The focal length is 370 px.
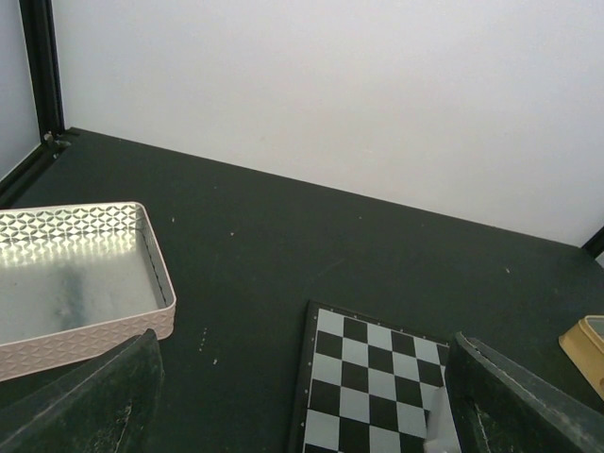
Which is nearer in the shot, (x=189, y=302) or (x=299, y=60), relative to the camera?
(x=189, y=302)

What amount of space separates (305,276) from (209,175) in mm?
260

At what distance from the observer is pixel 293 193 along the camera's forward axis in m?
0.68

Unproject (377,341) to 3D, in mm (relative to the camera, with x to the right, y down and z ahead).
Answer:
(89, 136, 449)

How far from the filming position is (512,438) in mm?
67

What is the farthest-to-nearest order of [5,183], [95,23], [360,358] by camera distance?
[95,23] → [5,183] → [360,358]

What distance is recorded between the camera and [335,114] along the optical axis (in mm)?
664

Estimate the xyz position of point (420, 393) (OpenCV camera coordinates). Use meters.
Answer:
(0.130, 0.182, 0.409)

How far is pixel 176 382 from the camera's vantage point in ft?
1.17

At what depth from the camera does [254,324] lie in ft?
1.43

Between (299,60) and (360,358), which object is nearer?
(360,358)

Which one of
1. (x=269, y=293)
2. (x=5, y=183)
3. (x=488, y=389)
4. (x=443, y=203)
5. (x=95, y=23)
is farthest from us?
(x=443, y=203)

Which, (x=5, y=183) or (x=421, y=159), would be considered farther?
(x=421, y=159)

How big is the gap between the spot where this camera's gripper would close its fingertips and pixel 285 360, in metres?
0.33

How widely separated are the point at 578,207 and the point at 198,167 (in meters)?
0.83

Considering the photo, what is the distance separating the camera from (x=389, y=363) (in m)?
0.43

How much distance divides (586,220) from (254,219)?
2.599ft

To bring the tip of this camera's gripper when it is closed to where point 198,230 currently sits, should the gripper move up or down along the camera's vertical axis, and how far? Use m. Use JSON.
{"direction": "up", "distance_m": 0.031}

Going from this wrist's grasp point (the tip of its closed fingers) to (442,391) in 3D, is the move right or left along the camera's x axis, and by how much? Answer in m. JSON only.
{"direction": "right", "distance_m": 0.158}

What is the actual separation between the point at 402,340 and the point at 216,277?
0.25 m

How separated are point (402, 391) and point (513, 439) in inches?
14.66

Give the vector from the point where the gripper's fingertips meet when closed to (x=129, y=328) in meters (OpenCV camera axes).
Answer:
(-0.164, 0.061, 0.251)

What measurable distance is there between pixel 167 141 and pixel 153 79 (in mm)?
112

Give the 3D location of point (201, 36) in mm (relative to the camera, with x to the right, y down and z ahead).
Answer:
(-158, -300, 571)

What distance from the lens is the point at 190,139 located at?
68.1cm

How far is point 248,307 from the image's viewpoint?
45.0 centimetres

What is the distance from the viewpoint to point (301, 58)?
59.9cm
